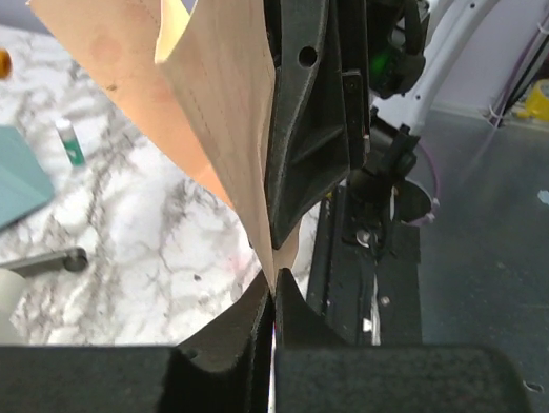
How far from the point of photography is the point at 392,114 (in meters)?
0.51

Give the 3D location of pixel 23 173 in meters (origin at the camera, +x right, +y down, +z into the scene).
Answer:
(-0.351, -0.046, 0.594)

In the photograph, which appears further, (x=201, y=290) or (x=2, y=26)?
(x=2, y=26)

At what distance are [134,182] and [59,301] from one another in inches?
7.81

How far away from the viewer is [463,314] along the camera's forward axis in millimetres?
519

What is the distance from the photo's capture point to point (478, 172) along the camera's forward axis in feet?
2.29

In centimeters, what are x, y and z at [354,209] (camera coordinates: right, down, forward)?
(12.0, 0.4, 61.0)

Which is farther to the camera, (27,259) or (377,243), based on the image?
(377,243)

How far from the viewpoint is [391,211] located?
61.7 centimetres

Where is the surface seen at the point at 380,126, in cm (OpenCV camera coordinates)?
(13.3, -10.0, 51.8)

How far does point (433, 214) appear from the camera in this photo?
626mm

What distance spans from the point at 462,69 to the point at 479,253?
0.37m

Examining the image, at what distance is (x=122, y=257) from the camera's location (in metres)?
0.53

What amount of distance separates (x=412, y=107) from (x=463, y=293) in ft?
0.84

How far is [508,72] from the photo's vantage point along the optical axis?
29.41 inches

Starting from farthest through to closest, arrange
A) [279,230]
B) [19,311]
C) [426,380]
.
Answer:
[19,311] > [279,230] > [426,380]

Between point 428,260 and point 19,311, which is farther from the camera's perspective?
point 428,260

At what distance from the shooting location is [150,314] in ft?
1.59

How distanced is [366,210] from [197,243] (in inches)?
9.85

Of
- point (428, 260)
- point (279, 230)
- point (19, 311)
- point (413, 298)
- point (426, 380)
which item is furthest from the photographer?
point (428, 260)

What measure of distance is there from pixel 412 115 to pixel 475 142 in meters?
0.33

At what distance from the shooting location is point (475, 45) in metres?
0.72

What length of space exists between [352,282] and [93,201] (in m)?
0.37
